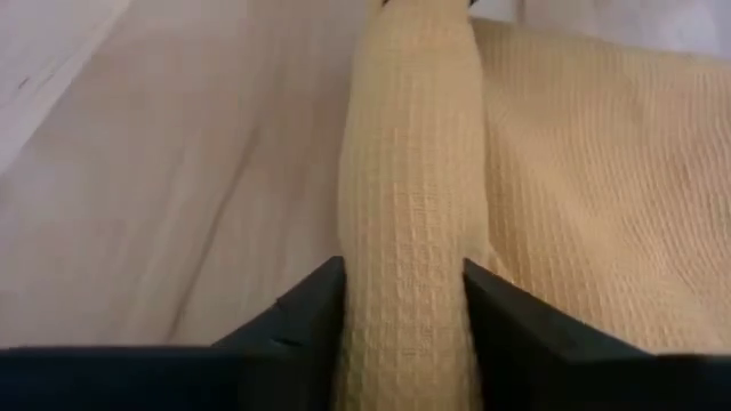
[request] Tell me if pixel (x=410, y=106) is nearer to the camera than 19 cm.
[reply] yes
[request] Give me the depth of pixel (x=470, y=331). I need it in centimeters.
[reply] It's roughly 8.7 cm from the lens.
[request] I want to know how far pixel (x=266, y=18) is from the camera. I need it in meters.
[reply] It's 0.168 m away.
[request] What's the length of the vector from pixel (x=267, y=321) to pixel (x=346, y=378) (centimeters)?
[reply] Around 2.7 cm.
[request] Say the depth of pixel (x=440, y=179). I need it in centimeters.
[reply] Its depth is about 9.9 cm.
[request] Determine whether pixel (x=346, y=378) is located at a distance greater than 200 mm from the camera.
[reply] no
